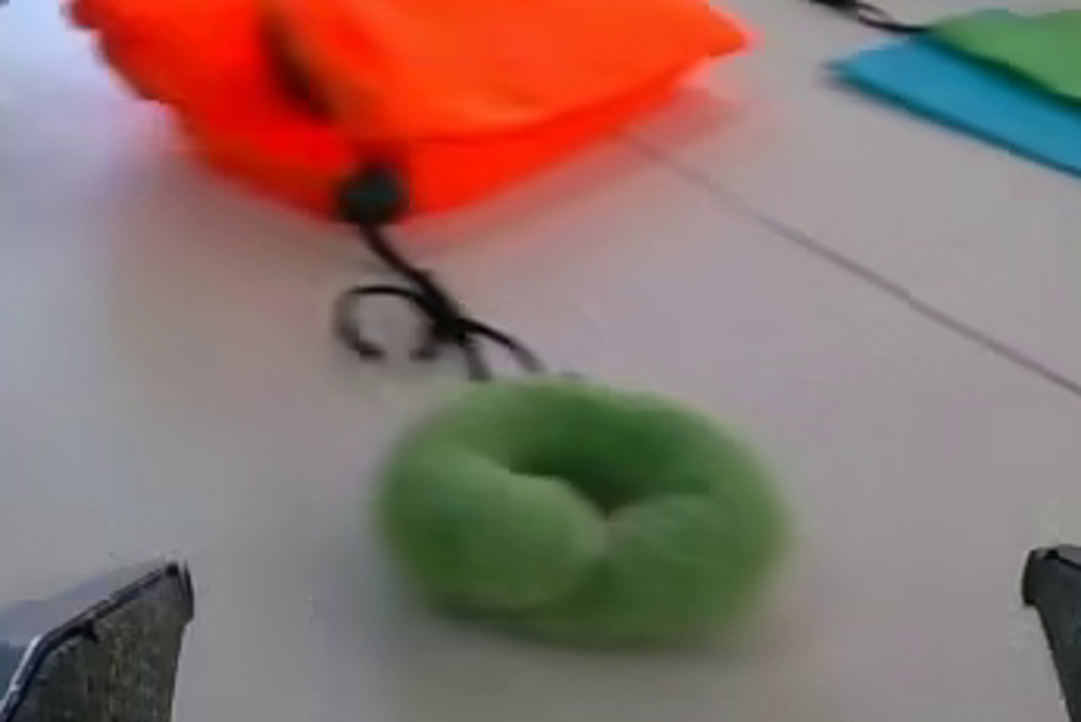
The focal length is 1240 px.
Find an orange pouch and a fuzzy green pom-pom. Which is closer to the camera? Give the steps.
Orange pouch: at (310, 51), depth: about 30.1 cm
Fuzzy green pom-pom: at (560, 511), depth: about 19.1 cm
Depths: 19.1 < 30.1
Closer to the camera: fuzzy green pom-pom
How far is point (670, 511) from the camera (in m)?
0.197
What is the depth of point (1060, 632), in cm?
9.9
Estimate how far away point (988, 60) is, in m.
0.480
